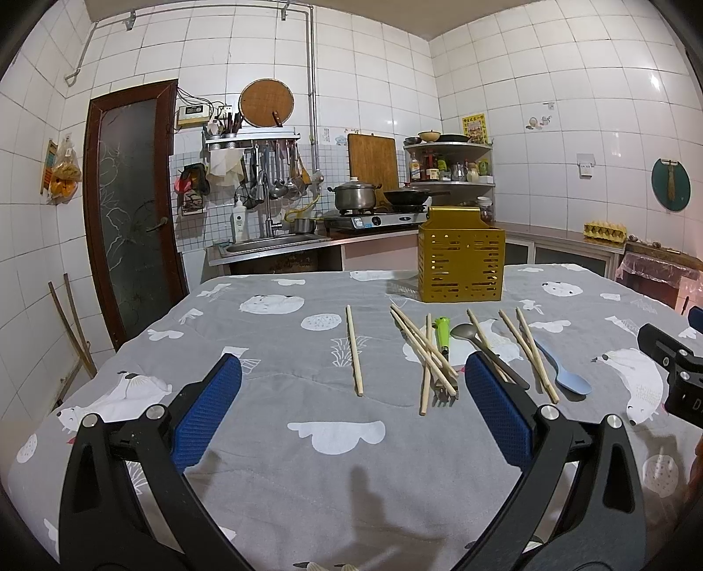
Operator: Where in the image do you see the brown door, and how far from the camera (in m)?
Robot: (128, 211), 1.193 m
Operator: Distance of the yellow slotted utensil holder from camera < 0.29 m?
Robot: no
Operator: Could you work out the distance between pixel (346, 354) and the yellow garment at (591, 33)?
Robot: I don't see the yellow garment anywhere in the frame.
Operator: Find the light blue spoon. Give the pixel, then the depth in m.
Robot: (563, 371), 0.222 m
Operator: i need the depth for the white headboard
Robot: I can't find the white headboard in this picture.
Operator: Locate a pot with one point.
Robot: (354, 196)
